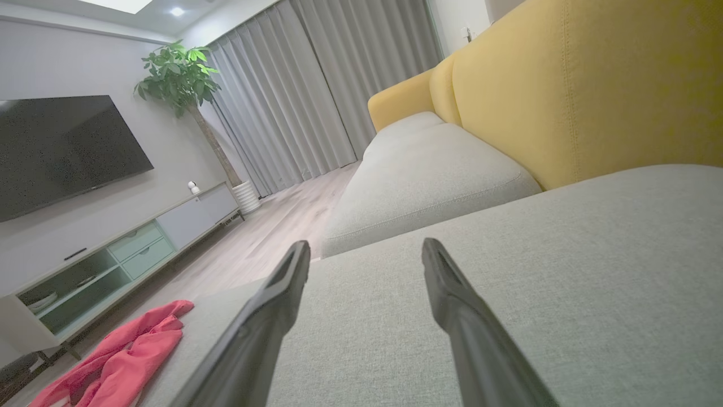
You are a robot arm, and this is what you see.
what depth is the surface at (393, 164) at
I'd say 103.5cm.
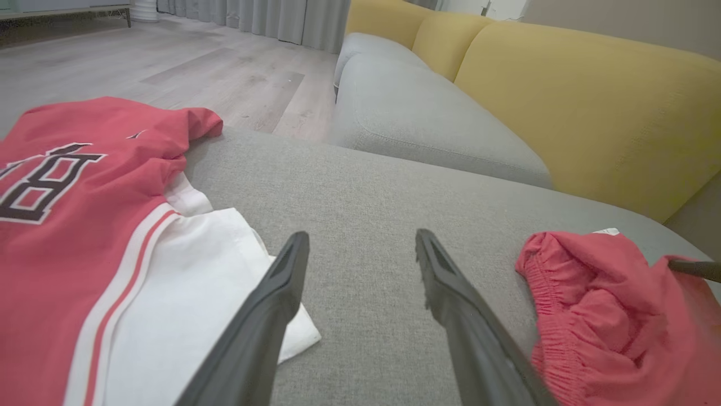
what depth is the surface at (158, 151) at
I'd say 22.0cm.
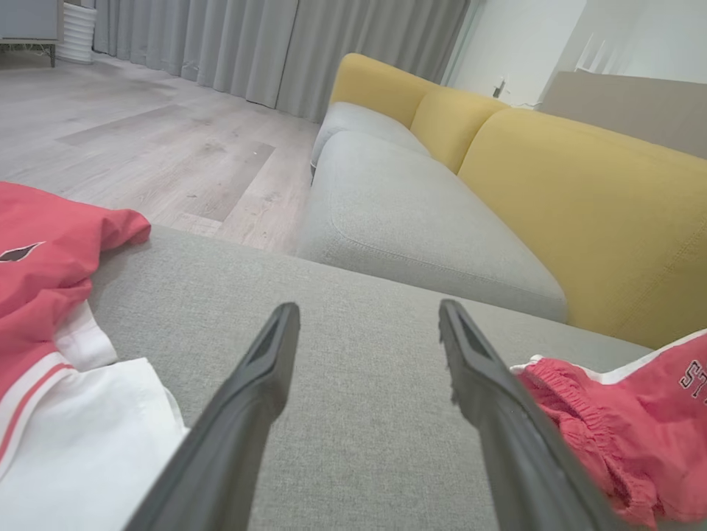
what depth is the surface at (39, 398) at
I'd say 17.9cm.
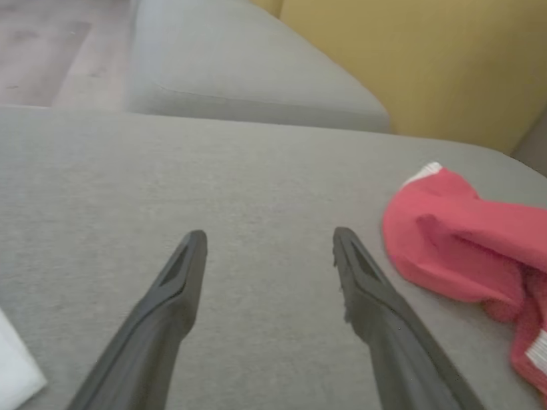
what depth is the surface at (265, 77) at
I'd say 66.7cm.
